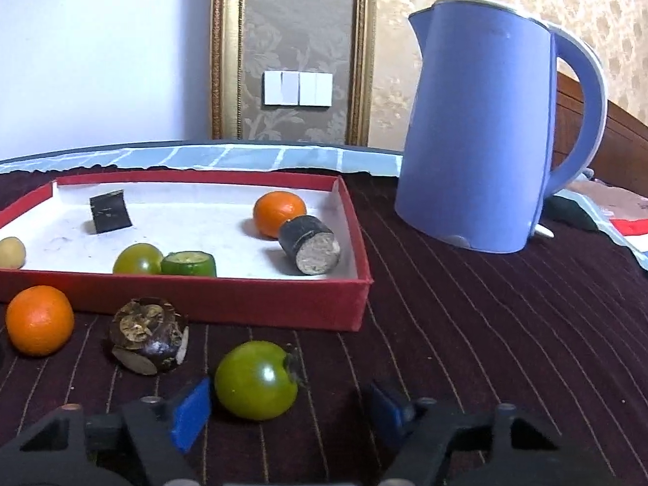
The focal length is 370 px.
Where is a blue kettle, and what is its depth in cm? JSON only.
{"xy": [488, 129], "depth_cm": 25.0}
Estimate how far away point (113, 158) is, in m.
0.539
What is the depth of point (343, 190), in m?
0.306
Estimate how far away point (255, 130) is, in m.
0.854
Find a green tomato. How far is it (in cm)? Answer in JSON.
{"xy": [257, 386], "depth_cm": 13.7}
